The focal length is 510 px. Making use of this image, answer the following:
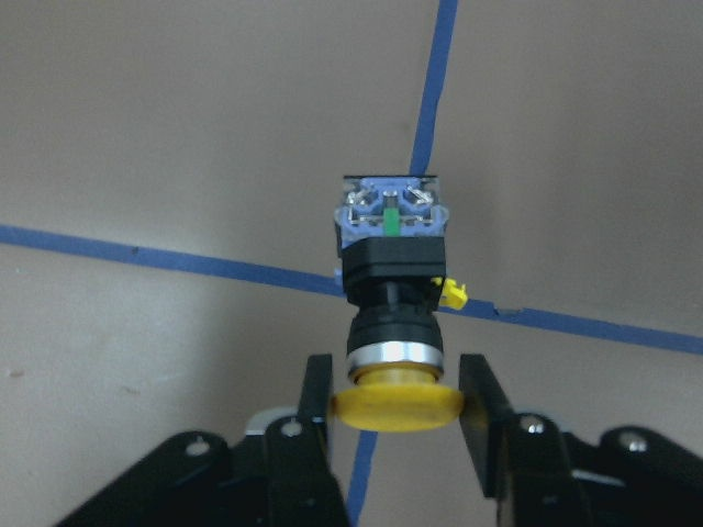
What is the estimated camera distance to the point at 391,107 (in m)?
0.271

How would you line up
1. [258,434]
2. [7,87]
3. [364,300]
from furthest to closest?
[7,87], [364,300], [258,434]

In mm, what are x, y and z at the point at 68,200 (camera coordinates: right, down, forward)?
(-150, -32, 264)

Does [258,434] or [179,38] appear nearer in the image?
[258,434]

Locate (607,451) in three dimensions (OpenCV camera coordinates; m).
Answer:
(0.050, 0.038, 0.103)

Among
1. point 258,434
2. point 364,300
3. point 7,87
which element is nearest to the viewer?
point 258,434

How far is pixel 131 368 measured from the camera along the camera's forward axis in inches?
10.56

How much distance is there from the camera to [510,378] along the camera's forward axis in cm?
27.9

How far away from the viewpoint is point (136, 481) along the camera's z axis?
0.311 ft

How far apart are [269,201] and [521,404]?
0.571 ft

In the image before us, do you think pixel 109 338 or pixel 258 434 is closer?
pixel 258 434

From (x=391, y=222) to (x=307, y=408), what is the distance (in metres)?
0.067

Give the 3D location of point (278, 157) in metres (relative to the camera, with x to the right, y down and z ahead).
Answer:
(-0.043, -0.055, 0.269)

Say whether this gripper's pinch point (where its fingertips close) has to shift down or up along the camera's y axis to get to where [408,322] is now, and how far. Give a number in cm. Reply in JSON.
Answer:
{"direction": "up", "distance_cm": 2.1}

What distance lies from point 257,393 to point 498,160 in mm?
178

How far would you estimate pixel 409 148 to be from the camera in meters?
0.272

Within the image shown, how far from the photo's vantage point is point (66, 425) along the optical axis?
0.268 meters

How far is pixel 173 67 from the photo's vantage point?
265 mm

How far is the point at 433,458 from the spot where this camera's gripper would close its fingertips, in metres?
0.140

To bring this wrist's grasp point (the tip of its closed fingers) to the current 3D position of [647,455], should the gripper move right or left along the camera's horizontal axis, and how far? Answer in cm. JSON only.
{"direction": "right", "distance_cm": 4.4}

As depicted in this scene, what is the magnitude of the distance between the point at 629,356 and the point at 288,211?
0.202 m

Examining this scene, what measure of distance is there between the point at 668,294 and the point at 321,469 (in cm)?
25.8

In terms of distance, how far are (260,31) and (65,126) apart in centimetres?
11.2

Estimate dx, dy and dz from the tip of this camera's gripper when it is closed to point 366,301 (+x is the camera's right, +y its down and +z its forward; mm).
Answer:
(-10, -26, 3)

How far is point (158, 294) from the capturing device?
0.879 feet

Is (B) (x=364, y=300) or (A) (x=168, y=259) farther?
(A) (x=168, y=259)

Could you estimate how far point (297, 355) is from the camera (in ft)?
0.892
